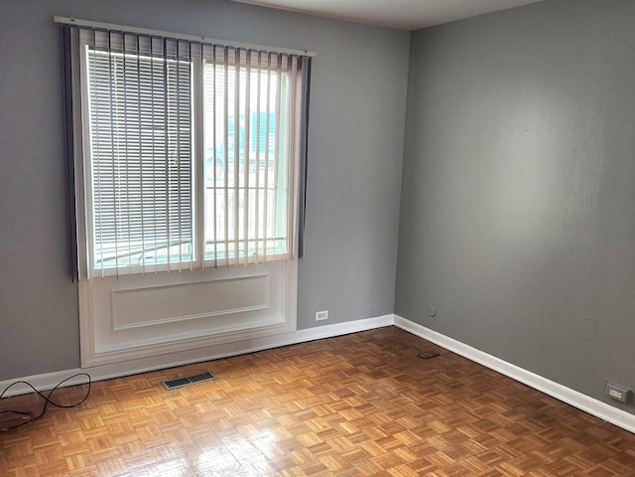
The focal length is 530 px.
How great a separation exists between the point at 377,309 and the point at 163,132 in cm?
236

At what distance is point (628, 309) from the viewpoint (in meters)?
3.05

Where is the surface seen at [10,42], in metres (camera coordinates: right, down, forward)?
(-1.72, -1.09, 2.98)

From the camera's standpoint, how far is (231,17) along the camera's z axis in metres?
3.62

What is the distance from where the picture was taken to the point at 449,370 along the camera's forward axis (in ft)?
12.6

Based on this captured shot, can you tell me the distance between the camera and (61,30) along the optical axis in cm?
308

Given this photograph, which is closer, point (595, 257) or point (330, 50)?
point (595, 257)

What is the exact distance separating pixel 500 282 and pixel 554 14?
1782mm

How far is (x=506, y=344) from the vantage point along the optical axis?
379cm

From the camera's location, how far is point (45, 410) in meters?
3.06

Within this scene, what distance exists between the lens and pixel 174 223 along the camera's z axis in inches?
141

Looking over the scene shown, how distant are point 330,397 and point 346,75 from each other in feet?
7.94

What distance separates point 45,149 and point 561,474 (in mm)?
3312

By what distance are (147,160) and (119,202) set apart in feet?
1.04

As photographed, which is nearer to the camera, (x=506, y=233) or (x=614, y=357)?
(x=614, y=357)

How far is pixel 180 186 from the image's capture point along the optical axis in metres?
3.56

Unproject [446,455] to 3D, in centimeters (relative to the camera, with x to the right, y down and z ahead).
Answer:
(67, 112, 275)

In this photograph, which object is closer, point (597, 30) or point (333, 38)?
point (597, 30)

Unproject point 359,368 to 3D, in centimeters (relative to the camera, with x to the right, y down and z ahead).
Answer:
(30, 93, 384)

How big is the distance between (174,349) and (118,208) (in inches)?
42.0

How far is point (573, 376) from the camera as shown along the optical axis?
336cm
